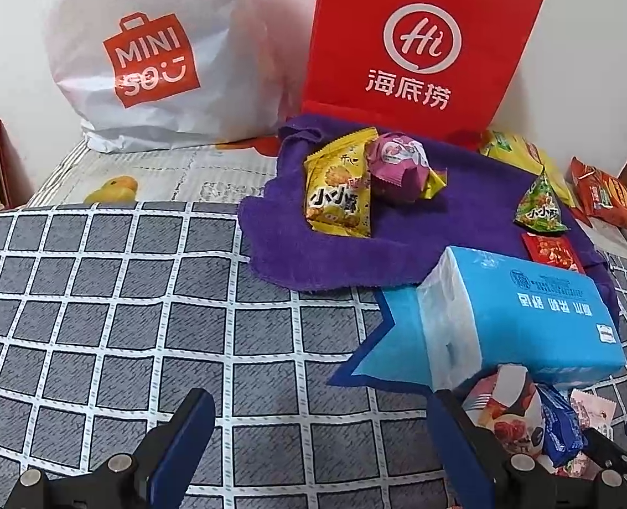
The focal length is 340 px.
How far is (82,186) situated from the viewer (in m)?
0.29

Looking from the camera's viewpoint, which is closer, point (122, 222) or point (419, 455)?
point (419, 455)

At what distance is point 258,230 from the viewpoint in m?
0.22

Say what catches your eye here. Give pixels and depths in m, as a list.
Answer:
- yellow packet (338, 197): 0.228 m
- purple towel (465, 197): 0.356 m

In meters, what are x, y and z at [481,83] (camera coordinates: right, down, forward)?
(0.187, -0.203, 0.320)

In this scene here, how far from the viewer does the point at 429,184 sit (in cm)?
28.4

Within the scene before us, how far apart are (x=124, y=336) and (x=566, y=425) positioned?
0.27 metres

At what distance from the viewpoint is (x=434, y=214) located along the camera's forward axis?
1.044 feet

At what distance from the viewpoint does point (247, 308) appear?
0.714ft

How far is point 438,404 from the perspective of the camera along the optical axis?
9.6 centimetres

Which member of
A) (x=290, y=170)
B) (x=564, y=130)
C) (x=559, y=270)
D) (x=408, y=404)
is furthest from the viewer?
(x=564, y=130)

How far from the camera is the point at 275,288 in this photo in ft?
0.76

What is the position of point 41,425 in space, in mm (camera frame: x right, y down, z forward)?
(-164, 92, 133)

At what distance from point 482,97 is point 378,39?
0.14 m

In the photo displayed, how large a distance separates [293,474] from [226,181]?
0.26 meters

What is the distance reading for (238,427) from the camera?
161 mm

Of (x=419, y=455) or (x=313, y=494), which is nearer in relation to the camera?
(x=313, y=494)

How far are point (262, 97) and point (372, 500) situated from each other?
371 mm
